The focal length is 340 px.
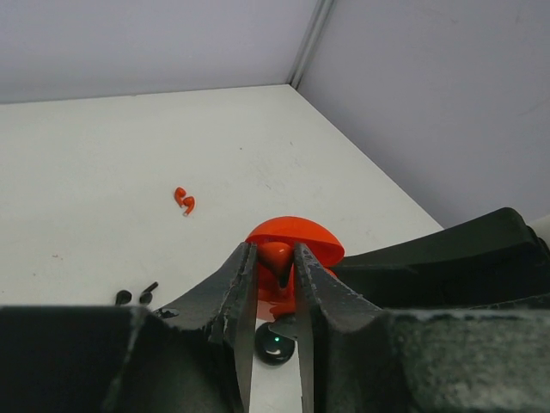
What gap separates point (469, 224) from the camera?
16.7 cm

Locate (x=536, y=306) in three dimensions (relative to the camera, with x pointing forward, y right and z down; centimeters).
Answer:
(13.5, 10.6, 3.9)

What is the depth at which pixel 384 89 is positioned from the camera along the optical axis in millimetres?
720

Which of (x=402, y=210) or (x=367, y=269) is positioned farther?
(x=402, y=210)

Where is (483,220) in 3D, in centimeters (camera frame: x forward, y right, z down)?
(16.5, 10.3, 0.5)

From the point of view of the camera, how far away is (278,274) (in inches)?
5.59

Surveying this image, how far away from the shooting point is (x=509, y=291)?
0.155 metres

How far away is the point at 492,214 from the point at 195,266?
34.2 centimetres

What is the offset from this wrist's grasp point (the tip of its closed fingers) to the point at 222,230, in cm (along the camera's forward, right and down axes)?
(32.9, -7.6, 1.1)

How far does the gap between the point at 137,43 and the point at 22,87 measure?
0.192 m

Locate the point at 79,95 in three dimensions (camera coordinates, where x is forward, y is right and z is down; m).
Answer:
(0.584, -0.343, -0.199)

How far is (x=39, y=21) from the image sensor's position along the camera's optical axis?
474 mm

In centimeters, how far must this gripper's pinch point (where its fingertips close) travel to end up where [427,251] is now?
7.8

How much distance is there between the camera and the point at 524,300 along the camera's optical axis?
0.476 ft

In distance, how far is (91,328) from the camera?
0.033 meters

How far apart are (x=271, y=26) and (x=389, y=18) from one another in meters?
0.245

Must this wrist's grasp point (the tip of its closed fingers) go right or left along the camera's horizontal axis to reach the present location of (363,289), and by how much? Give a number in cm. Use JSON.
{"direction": "right", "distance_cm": 4.8}

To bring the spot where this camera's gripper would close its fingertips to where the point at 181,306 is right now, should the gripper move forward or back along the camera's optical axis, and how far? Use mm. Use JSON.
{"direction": "back", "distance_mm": 70}

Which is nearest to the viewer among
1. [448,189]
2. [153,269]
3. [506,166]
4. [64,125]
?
[153,269]

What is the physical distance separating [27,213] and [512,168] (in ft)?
2.436

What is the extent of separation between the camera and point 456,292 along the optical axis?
17.3 centimetres

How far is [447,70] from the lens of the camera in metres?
0.622

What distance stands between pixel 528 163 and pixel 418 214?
200mm

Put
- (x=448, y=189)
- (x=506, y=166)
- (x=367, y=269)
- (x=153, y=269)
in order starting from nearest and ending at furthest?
(x=367, y=269) < (x=153, y=269) < (x=506, y=166) < (x=448, y=189)

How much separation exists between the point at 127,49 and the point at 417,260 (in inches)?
23.77
